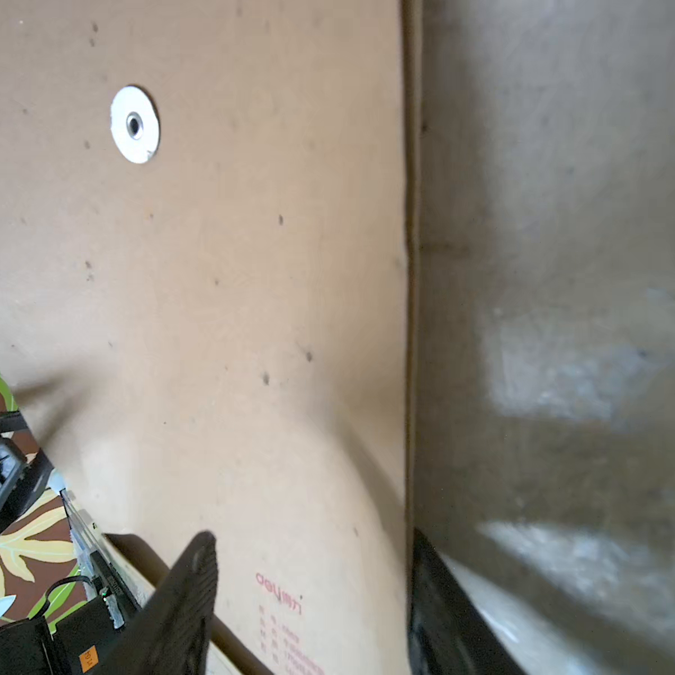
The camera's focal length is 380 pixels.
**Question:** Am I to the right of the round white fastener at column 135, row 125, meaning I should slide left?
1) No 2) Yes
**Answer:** 2

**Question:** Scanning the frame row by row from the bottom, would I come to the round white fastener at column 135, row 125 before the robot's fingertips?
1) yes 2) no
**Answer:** 2

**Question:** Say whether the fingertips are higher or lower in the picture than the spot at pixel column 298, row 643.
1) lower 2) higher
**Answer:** 2

